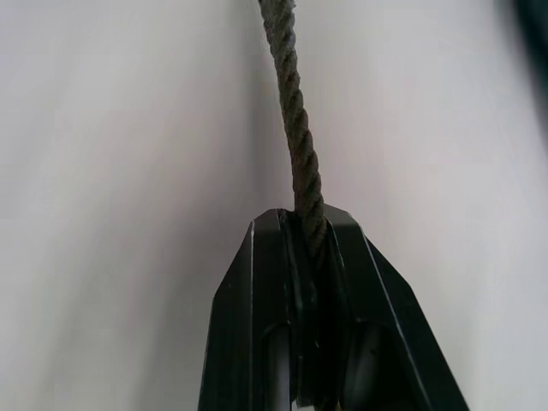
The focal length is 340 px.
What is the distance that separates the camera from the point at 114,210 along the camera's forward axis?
10.7cm

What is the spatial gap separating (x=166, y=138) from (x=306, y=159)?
65 mm

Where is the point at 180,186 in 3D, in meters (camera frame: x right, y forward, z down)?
(-0.030, 0.109, -0.005)

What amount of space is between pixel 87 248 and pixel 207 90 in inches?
2.61

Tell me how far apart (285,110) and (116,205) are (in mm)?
65

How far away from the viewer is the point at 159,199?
0.108 m

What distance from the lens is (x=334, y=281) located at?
0.062m

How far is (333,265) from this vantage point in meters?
0.064

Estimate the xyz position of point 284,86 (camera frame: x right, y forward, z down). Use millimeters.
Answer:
(3, 82, -28)

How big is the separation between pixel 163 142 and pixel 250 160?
1.21 inches

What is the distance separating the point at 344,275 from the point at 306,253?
0.010 metres

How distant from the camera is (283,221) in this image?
0.238ft

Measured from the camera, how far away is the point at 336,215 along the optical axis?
71 mm

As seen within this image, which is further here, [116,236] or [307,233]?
[116,236]

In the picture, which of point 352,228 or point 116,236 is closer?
point 352,228

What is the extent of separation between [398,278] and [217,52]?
0.337 ft

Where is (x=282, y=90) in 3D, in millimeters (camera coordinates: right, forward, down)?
(2, 83, -28)

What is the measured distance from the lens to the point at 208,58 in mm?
123

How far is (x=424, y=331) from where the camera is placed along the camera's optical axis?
57 millimetres

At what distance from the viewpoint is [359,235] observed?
2.64 inches
